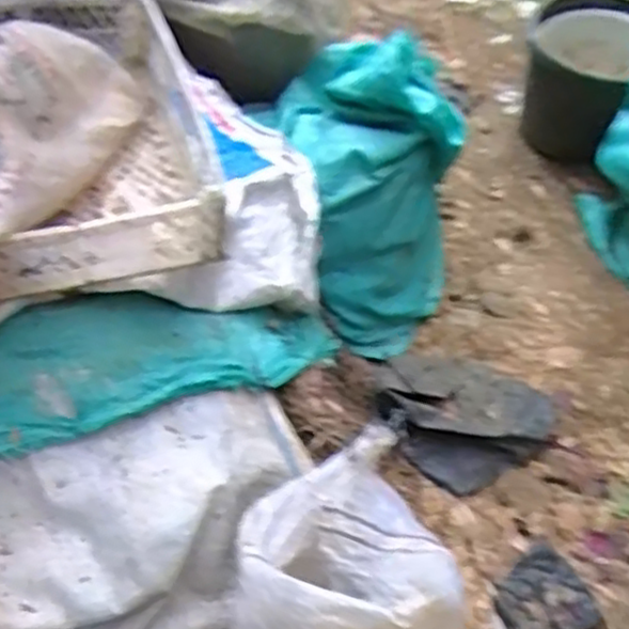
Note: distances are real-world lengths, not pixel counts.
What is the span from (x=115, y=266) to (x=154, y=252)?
2.12 inches

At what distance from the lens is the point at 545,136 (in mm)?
1974

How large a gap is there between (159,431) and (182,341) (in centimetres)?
16.6

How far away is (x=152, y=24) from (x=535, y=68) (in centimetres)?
101.7

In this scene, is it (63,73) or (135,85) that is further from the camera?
(135,85)

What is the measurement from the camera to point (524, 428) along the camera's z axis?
1.365 metres

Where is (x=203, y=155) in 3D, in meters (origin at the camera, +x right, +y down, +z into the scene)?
(-0.166, -0.225, 1.148)

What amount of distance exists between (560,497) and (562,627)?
0.796ft

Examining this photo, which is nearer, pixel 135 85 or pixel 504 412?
pixel 135 85

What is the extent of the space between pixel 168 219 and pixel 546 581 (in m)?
0.822

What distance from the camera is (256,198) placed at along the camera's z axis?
1267 millimetres

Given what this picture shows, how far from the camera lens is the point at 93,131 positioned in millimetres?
1122

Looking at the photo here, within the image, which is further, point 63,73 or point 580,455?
point 580,455

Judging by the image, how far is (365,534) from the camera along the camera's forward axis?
2.752 ft

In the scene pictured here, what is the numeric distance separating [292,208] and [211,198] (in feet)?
1.085

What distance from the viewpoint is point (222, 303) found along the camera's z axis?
1210 millimetres

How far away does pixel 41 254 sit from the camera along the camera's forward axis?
36.77 inches

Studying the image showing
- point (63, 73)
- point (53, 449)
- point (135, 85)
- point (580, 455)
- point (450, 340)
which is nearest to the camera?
point (53, 449)

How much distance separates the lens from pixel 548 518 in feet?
4.289

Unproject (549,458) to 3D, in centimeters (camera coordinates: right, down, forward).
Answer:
(41.5, 26.3, 137.2)

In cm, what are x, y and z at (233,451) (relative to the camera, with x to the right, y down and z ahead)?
(-11.3, 18.9, 102.2)

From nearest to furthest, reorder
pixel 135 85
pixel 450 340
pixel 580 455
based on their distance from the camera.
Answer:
pixel 135 85 → pixel 580 455 → pixel 450 340

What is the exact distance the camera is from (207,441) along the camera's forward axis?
40.05 inches
